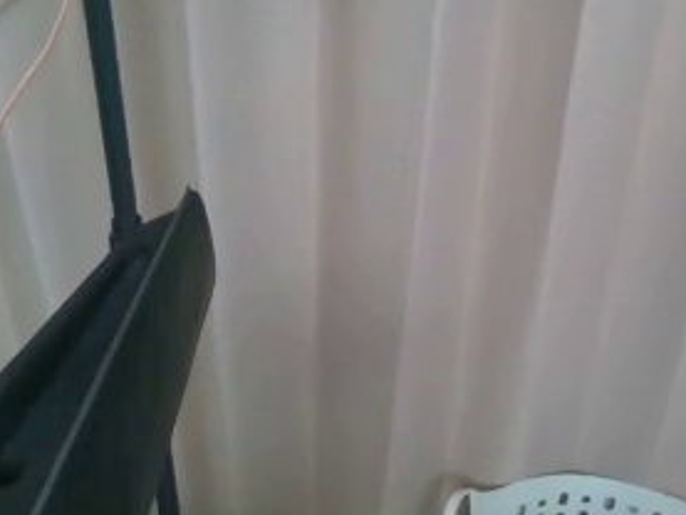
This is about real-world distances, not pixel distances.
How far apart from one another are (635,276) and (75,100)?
65.6cm

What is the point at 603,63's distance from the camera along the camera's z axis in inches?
31.15

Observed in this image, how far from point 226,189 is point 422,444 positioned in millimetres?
452

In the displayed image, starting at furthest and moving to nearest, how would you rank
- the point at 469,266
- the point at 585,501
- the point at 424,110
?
the point at 585,501
the point at 469,266
the point at 424,110

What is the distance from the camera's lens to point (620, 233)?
2.973ft

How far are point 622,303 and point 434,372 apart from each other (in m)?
0.256

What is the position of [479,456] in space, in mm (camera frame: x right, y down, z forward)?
(198, 284, 1143)

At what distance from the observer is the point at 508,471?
44.42 inches

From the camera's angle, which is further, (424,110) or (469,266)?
(469,266)

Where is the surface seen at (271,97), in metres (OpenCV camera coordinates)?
(-0.072, -0.173, 0.906)

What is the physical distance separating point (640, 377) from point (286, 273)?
1.563 feet

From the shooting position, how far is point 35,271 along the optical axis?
0.980 metres

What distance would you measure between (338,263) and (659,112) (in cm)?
42.0

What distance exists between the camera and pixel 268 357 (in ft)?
3.581

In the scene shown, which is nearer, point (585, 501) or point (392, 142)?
point (392, 142)

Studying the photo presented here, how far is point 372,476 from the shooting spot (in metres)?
1.147

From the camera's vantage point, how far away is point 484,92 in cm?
84.2

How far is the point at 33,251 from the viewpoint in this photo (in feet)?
3.165

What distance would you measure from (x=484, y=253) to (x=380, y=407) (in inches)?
10.28

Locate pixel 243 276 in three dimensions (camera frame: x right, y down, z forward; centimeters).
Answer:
(-11.2, 2.3, 100.2)

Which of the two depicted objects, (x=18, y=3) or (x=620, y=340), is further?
(x=620, y=340)

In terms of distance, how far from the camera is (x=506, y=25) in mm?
799

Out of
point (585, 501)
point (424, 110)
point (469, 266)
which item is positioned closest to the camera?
point (424, 110)
